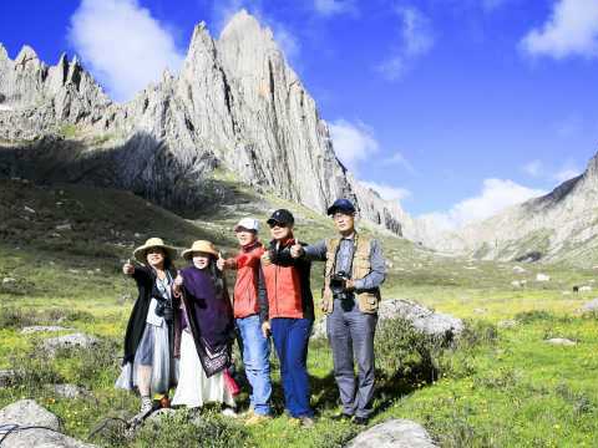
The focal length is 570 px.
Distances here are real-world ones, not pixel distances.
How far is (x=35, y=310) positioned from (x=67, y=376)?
1770cm

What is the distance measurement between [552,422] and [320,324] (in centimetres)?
1032

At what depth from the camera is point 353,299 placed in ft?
31.4

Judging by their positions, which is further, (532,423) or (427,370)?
(427,370)

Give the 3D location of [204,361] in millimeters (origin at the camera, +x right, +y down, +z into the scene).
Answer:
(-1720, 2514, 10387)

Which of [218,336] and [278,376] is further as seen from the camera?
[278,376]

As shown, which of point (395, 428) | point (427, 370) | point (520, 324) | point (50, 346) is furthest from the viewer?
point (520, 324)

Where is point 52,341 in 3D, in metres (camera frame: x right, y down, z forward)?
(-7.41, 3.55, 16.92)

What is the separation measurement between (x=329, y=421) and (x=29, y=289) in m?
38.2

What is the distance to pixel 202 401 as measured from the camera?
10354mm

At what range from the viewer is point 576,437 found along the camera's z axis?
8840 mm

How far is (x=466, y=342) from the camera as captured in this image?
1620 cm

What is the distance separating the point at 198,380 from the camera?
10.5 meters

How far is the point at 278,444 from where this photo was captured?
8.82 metres

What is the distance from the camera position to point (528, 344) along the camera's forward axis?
1754 centimetres

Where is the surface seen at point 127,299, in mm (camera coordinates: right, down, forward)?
(-12777, 5624, 42166)

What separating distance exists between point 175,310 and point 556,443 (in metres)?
6.67

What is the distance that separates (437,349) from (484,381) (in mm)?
2870

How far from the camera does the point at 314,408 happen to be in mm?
10866

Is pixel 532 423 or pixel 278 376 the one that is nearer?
pixel 532 423

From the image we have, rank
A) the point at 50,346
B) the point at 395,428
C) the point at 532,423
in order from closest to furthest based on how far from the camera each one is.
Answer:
the point at 395,428
the point at 532,423
the point at 50,346

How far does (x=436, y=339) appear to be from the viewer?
50.8ft

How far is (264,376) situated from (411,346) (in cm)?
506
